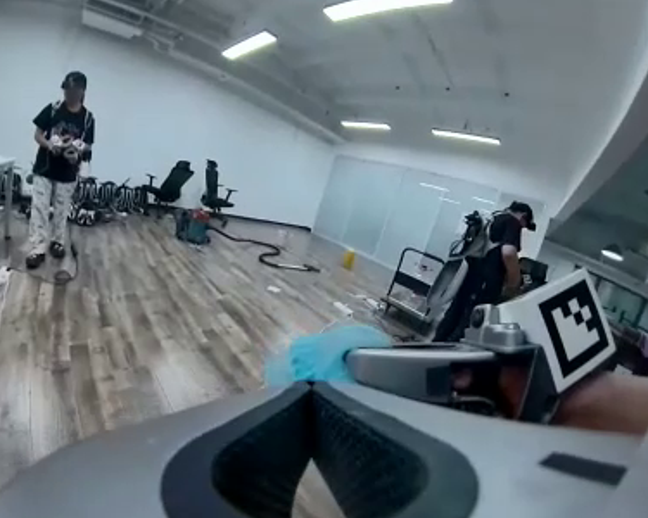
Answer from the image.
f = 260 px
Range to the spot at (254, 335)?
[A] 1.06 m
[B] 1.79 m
B
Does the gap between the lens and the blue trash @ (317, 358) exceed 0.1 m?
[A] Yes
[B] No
A
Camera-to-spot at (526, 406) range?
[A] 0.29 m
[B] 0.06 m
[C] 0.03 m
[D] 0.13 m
D
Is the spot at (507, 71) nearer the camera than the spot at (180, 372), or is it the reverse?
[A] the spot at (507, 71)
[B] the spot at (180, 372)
B
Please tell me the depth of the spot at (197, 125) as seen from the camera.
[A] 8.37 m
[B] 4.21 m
B
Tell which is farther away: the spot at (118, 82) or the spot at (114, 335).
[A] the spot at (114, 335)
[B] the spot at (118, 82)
B
